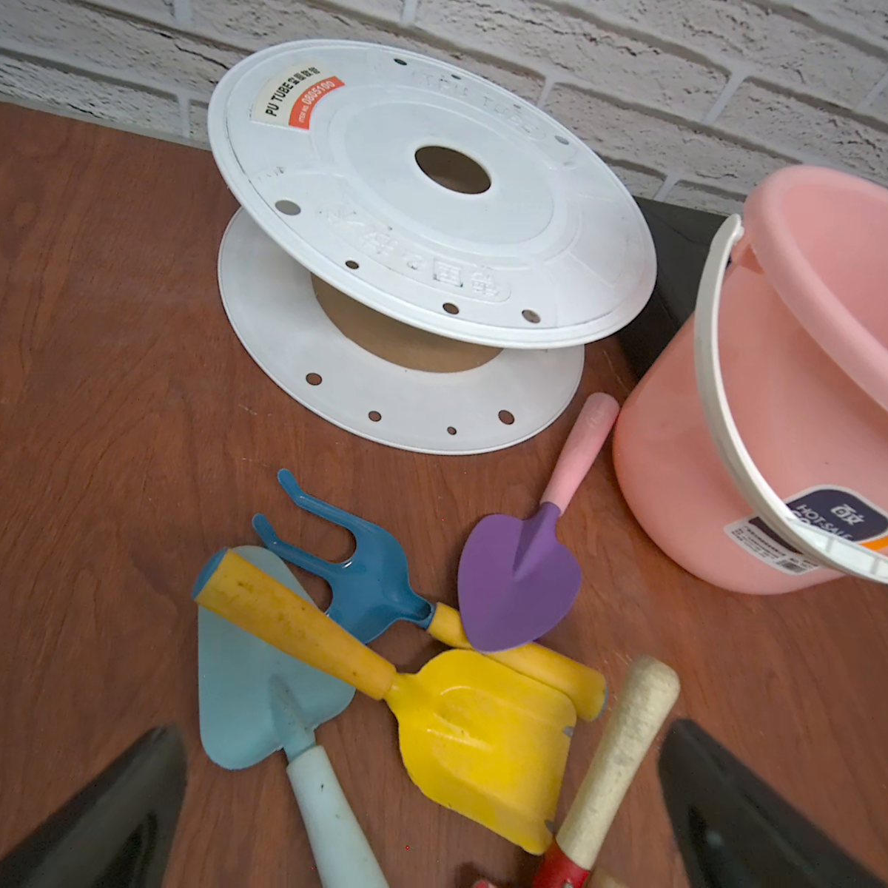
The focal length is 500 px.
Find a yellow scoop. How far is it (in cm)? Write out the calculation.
Pixel: (488, 726)
Edge pixels: (196, 584), (561, 781)
Size in pixels = sqrt((561 - 196)^2 + (781 - 584)^2) = 415 px
True size: about 19.6 cm
Depth = focal length * true size / size in pixels = 500 * 19.6 / 415 = 23.6 cm
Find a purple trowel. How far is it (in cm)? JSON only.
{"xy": [517, 581], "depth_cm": 29.5}
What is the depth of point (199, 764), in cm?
22.0
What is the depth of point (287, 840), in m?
0.216
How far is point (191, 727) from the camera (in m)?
0.226
